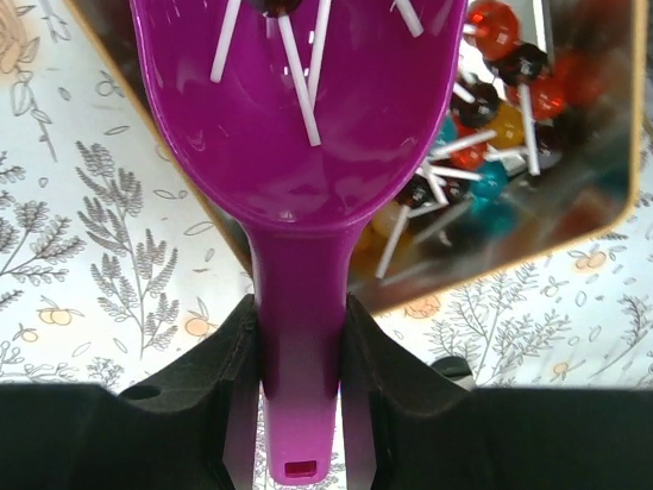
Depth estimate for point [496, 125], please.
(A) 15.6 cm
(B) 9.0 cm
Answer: A
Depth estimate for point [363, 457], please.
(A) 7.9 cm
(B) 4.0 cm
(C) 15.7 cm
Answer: A
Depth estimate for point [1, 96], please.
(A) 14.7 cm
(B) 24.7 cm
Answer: A
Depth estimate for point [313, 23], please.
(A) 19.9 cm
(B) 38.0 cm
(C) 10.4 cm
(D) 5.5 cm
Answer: C
